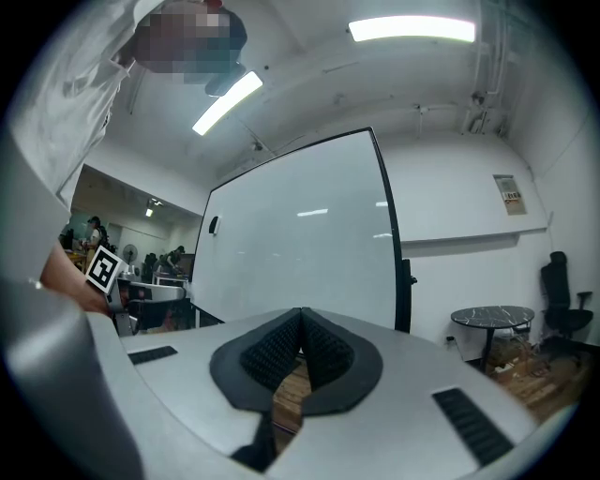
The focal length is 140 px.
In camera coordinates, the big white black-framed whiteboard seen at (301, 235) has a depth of 57 cm.
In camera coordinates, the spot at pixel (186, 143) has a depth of 214 cm.
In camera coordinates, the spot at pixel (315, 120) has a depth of 183 cm.
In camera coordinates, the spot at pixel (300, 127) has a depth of 198 cm.
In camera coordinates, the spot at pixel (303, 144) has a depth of 220 cm.
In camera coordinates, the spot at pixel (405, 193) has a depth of 146 cm.
